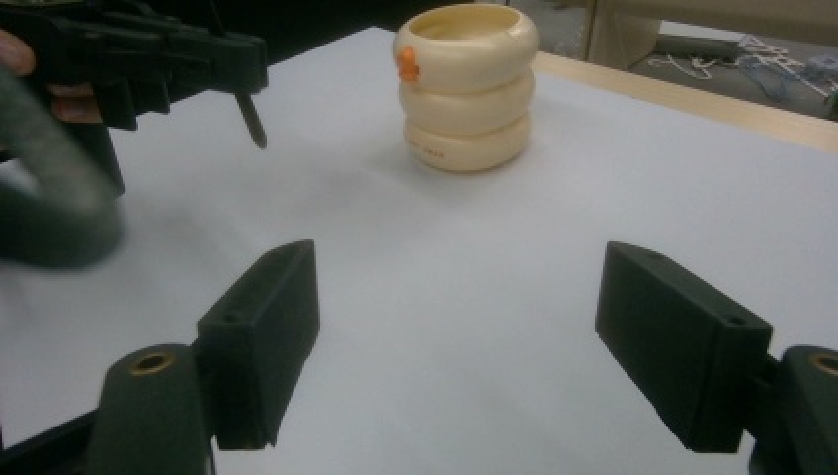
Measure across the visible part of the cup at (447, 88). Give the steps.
Real size: about 9.6 cm
Opposite edges: (400, 88), (532, 88)
Size in the image = 532 - 400 = 132 px
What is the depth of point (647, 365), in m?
0.081
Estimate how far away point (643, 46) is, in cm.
193.4
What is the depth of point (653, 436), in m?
0.183
